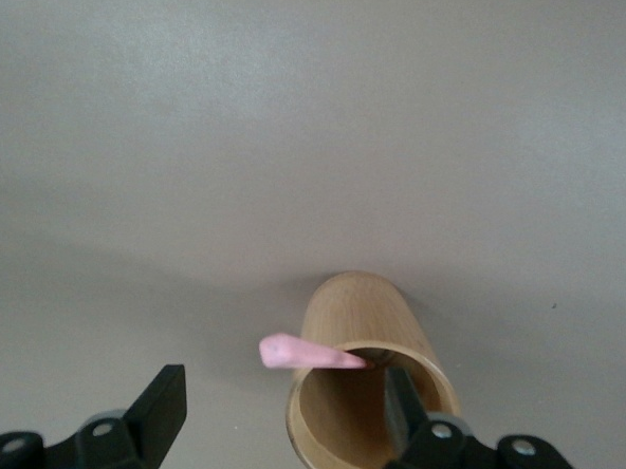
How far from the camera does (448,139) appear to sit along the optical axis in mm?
288

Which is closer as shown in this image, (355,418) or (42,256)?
(355,418)

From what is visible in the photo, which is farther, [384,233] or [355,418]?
[384,233]

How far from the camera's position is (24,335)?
1.073 ft

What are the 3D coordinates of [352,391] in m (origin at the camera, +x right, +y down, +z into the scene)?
(0.027, 0.105, 0.273)

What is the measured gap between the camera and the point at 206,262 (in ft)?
1.02

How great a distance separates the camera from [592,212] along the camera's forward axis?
11.48 inches

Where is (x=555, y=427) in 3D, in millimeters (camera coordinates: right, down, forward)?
(192, 153, 320)

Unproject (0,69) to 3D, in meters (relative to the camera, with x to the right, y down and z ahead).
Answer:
(-0.225, -0.119, 0.294)

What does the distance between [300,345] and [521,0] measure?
0.929 ft

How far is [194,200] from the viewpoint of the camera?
30.3cm

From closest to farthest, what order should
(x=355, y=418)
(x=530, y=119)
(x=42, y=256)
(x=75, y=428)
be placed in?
(x=355, y=418)
(x=530, y=119)
(x=42, y=256)
(x=75, y=428)

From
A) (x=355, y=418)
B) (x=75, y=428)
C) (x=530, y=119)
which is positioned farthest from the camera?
(x=75, y=428)

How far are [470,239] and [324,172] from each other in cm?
11.7

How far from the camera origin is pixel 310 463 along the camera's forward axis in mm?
193

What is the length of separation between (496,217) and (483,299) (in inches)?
2.47

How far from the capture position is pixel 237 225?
0.999 feet

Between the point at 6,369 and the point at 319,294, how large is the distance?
26.8 centimetres

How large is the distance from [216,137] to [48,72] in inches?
5.11

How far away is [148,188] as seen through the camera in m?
0.30

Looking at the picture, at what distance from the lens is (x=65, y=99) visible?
11.62 inches

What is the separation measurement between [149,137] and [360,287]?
185 millimetres

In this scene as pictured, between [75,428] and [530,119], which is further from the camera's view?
[75,428]
